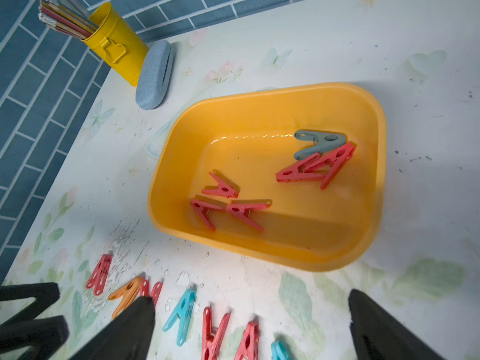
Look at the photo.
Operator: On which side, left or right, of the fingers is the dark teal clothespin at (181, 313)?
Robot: left
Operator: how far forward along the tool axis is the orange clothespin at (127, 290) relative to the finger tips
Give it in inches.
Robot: 5.1
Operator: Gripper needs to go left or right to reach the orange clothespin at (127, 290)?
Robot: left
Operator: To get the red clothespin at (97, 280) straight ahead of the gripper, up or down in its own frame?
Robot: down
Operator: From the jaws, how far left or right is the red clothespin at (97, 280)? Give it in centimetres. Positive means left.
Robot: 23.7
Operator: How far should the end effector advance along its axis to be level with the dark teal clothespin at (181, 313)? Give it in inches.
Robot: 3.6
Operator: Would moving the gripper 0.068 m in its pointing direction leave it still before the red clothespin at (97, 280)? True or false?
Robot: True.
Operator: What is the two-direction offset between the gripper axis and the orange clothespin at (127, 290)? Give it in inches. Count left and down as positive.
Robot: (6.6, 6.3)
